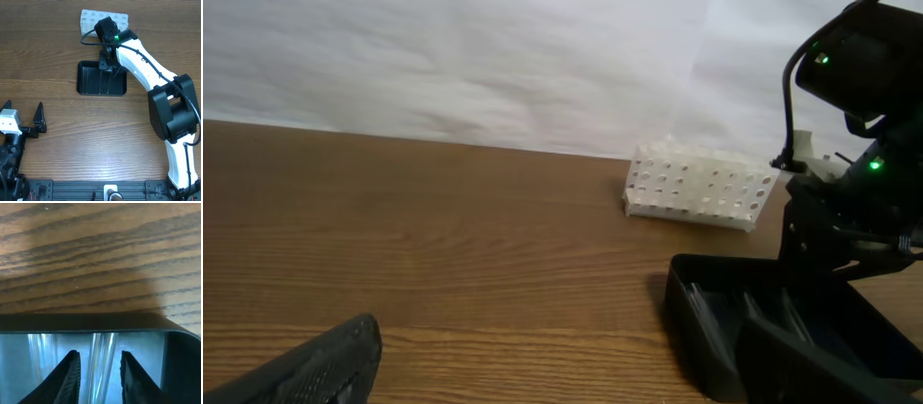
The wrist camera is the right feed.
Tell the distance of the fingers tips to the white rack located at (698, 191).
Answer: 436 mm
